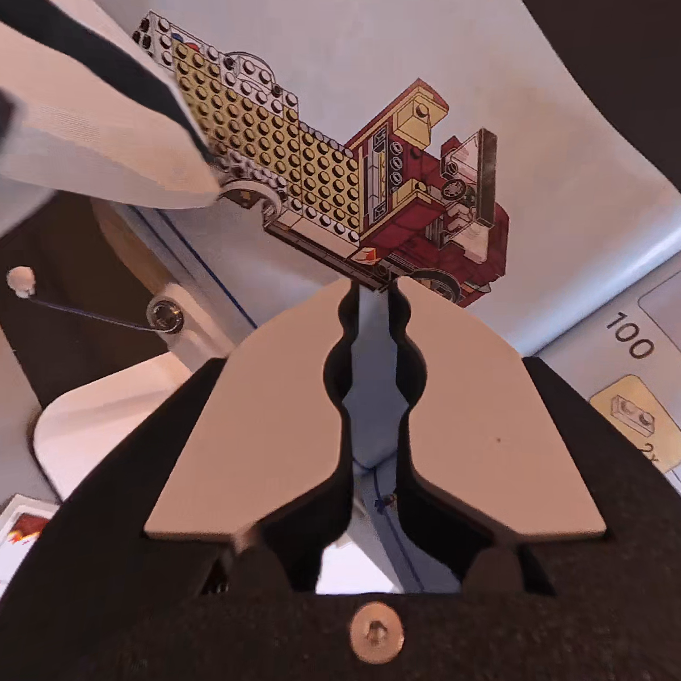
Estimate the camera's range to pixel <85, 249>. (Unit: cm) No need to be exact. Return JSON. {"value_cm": 33}
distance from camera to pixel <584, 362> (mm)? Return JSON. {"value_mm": 132}
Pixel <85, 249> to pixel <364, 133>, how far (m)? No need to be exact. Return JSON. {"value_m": 0.27}
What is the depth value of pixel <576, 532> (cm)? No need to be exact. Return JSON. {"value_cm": 6}
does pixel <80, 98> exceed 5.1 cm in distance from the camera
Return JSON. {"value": true}
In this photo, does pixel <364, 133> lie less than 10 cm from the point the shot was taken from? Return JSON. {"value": false}
